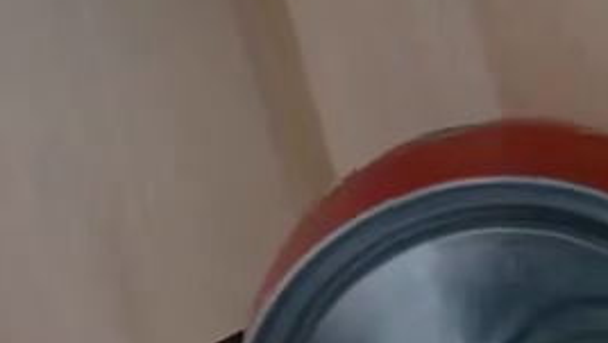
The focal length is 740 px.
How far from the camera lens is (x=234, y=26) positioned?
0.673 feet

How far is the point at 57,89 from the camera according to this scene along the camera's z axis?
22.3 centimetres

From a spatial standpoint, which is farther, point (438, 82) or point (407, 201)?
point (438, 82)

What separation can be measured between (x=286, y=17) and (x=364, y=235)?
138 millimetres

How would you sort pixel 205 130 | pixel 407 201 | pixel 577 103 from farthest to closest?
pixel 205 130 > pixel 577 103 > pixel 407 201

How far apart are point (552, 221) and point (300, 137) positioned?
0.451 ft

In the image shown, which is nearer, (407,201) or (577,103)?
(407,201)

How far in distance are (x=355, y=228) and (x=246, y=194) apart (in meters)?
0.14

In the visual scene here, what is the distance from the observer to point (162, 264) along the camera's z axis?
8.44 inches

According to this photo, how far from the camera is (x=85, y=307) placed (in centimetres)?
22.3

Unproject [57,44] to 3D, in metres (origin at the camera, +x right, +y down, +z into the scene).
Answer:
(-0.065, -0.034, 0.222)

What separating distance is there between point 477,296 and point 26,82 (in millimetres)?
186

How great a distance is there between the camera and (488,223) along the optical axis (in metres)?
0.07

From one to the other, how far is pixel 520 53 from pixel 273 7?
6.5 cm

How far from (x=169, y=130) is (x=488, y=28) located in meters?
0.09

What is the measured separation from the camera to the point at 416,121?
190 millimetres

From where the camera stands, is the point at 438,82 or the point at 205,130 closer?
the point at 438,82

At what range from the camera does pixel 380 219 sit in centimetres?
7.0

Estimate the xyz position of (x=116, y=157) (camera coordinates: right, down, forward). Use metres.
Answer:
(-0.049, -0.003, 0.218)

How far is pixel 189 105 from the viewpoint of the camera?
0.21 m

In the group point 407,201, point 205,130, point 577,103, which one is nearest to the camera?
point 407,201

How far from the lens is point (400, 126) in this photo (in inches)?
7.51

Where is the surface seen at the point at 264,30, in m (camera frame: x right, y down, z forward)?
(-0.009, -0.036, 0.202)
